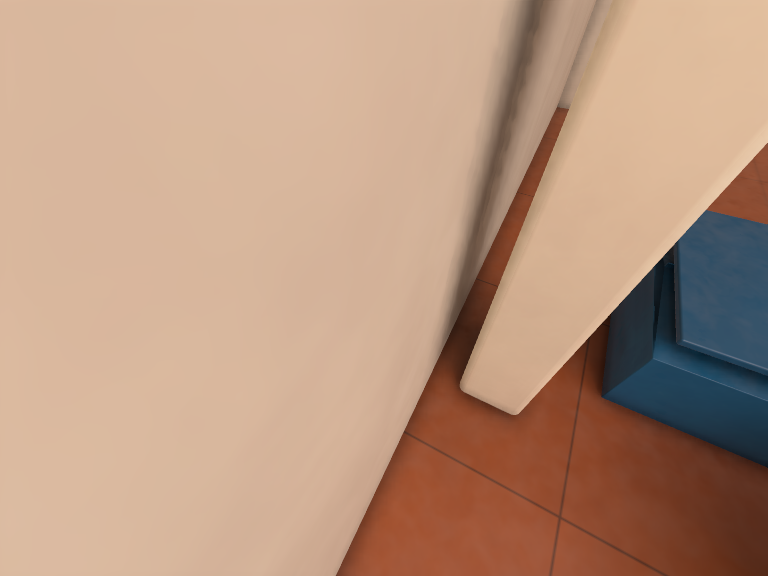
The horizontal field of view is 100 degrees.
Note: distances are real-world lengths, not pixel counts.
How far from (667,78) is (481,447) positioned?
0.616m

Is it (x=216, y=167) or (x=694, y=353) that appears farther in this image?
(x=694, y=353)

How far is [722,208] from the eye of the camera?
1.079 meters

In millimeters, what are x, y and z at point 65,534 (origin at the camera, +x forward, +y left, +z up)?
(73, 72, -56)

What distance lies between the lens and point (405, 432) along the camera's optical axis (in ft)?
2.149

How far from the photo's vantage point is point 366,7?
9.9 centimetres

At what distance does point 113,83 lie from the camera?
52mm

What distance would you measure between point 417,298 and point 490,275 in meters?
0.657

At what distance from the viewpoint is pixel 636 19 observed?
0.206m

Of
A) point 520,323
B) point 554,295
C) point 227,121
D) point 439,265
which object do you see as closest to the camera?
point 227,121

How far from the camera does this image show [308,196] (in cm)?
10.7

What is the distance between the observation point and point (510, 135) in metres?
0.488

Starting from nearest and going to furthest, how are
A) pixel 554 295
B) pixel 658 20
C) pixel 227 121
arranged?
pixel 227 121 < pixel 658 20 < pixel 554 295

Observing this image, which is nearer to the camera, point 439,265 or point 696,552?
point 439,265

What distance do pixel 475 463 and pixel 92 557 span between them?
2.124 feet

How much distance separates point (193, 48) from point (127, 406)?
7.8cm

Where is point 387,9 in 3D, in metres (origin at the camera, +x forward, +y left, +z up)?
(0.109, -0.001, 0.094)

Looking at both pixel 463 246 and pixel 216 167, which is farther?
pixel 463 246

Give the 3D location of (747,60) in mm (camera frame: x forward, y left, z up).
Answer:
(196, -220, 138)

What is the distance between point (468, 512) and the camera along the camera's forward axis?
56.9 centimetres

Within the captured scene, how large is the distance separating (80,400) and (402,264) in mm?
185

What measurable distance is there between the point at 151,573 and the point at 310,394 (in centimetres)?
8.2

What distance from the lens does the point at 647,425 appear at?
2.145 ft
